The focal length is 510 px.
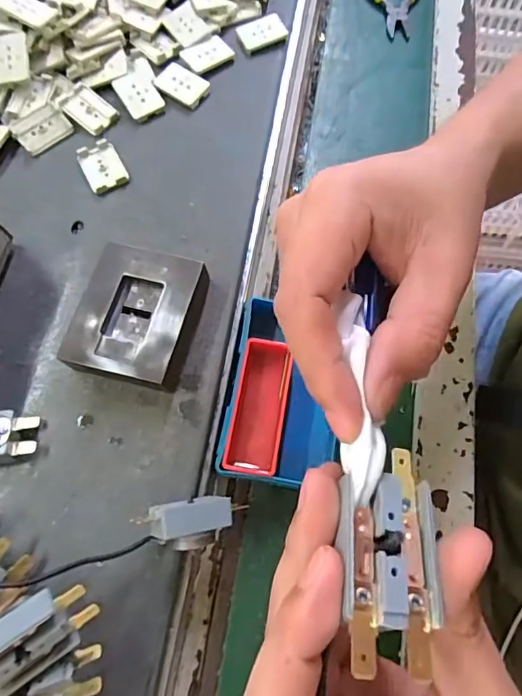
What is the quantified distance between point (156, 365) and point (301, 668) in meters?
0.193

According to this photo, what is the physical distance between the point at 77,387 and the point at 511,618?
0.342 metres

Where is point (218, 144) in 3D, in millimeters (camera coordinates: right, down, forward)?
(-32, -157, 375)

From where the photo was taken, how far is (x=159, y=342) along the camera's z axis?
304mm

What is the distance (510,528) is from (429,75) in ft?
1.268

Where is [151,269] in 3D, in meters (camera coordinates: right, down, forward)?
(-0.068, -0.052, 0.321)

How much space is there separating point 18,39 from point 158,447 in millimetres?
320

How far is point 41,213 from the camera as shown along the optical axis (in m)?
0.365

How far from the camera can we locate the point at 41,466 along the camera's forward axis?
0.317 metres

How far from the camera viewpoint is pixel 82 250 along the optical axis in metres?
0.354

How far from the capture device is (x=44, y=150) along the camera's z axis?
1.239 feet

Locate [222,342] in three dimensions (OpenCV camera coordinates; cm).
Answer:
(-2.4, -0.6, 33.2)

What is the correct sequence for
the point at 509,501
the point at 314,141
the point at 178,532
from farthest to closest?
the point at 314,141 > the point at 509,501 > the point at 178,532

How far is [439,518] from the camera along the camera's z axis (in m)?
0.322

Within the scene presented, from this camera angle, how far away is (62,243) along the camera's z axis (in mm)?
358

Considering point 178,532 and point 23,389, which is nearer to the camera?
point 178,532

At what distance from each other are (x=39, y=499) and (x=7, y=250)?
16.2 cm

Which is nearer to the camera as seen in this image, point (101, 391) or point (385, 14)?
point (101, 391)

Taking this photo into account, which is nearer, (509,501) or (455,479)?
(455,479)

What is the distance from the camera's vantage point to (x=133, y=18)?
1.300 ft

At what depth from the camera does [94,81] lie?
38.3cm

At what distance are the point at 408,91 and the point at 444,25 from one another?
0.083m

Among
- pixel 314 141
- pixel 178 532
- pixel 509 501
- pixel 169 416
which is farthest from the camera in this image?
pixel 314 141
